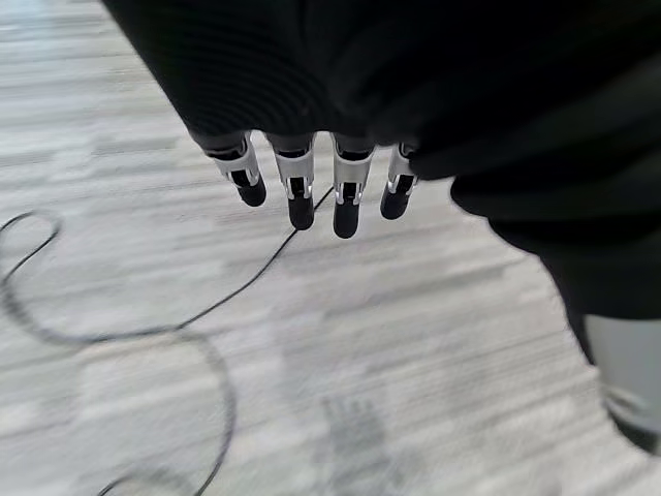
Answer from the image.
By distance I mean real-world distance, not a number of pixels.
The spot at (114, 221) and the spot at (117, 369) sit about 10.9 in from each other.
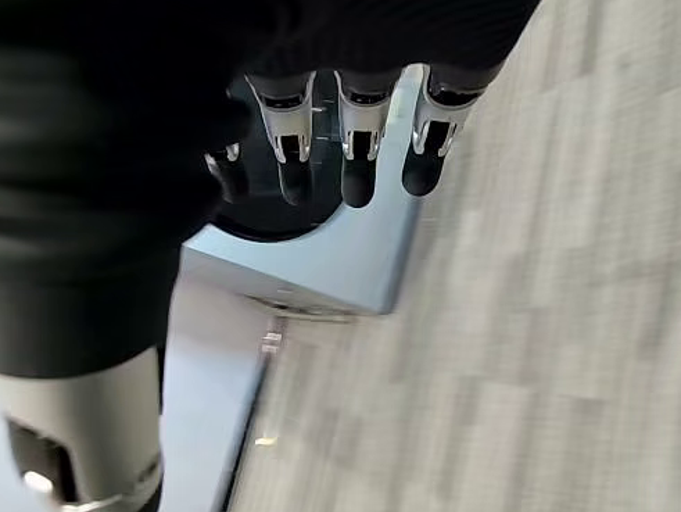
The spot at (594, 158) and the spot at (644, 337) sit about 11.6 in from each other.
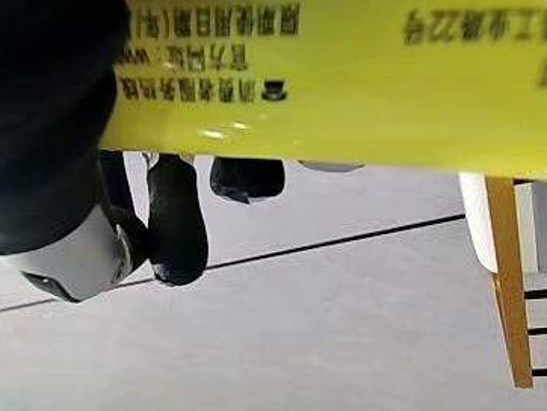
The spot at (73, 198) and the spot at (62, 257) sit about 0.6 in from each other.
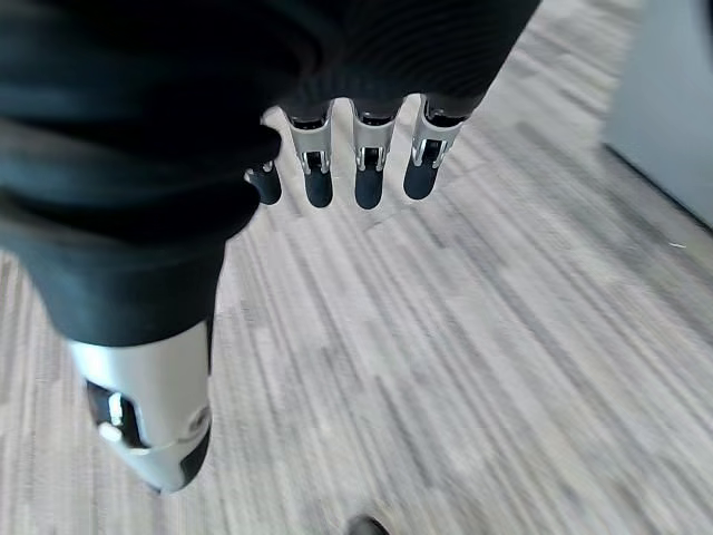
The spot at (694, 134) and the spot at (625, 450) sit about 17.8 in from each other.
